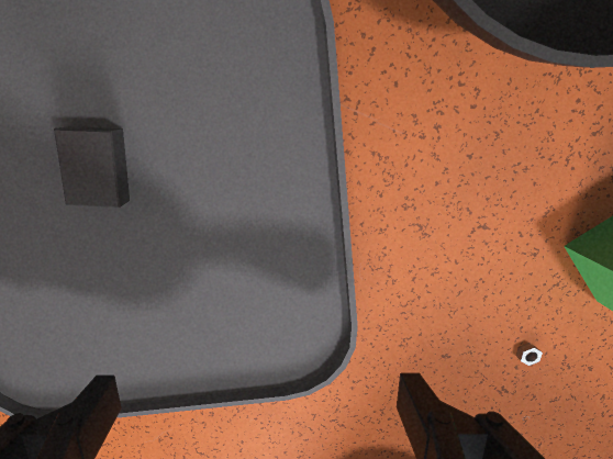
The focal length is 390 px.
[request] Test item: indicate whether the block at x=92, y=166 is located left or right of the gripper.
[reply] In the photo, the block at x=92, y=166 is found to the left of the gripper.
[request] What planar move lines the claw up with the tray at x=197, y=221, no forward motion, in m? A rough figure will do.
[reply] The horizontal and vertical correction to target the tray at x=197, y=221 is 0.03 m to the left and 0.05 m up.
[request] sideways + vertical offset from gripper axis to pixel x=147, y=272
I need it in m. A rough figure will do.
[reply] The sideways and vertical offset from the gripper's axis to pixel x=147, y=272 is 0.06 m to the left and 0.02 m up.
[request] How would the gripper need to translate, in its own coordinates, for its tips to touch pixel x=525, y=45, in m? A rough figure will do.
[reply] My fingers reach pixel x=525, y=45 once I move 0.07 m to the right, 0.11 m up and 0.01 m forward.
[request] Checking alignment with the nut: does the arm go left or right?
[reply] In this image, the nut sits on the gripper's right.
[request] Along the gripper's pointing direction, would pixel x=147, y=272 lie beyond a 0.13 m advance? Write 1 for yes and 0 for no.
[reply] 0
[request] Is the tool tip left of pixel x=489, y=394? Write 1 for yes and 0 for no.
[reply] 1
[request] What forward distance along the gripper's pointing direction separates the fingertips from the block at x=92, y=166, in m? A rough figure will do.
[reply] Along the gripper's pointing direction, the block at x=92, y=166 lies ahead of the fingertips by 0.05 m.
